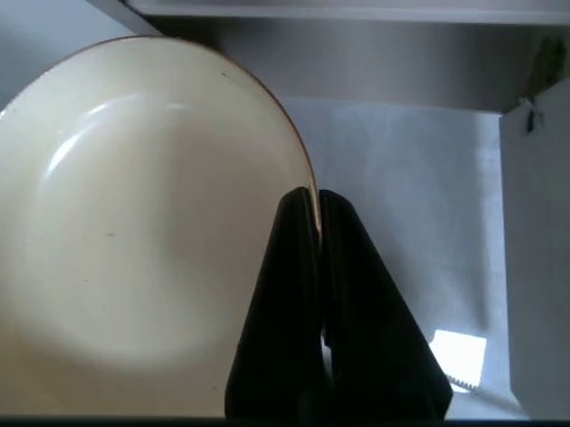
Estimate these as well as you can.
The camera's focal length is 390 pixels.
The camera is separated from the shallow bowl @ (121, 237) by 7 in.
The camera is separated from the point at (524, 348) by 18 in.
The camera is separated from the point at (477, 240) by 26 in.
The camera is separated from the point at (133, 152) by 7 in.
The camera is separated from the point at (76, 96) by 7 in.
